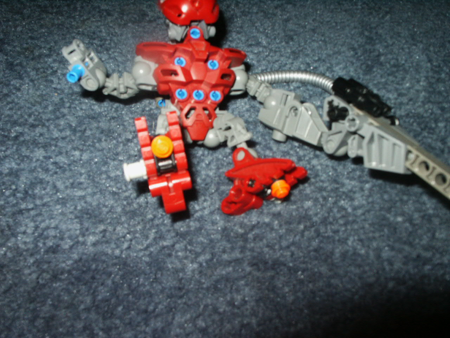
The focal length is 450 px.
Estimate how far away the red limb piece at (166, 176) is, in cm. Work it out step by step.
Endpoints: (145, 119), (165, 211)
True size ≈ 3.9 cm
Size in the image = √((165 − 145)² + (211 − 119)²) = 94 px
Depth = focal length × true size / size in the image = 450 × 3.9 / 94 = 18.7 cm
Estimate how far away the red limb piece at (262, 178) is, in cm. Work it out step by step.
Endpoints: (224, 173), (307, 173)
True size ≈ 3.6 cm
Size in the image = 307 − 224 = 83 px
Depth = focal length × true size / size in the image = 450 × 3.6 / 83 = 19.5 cm
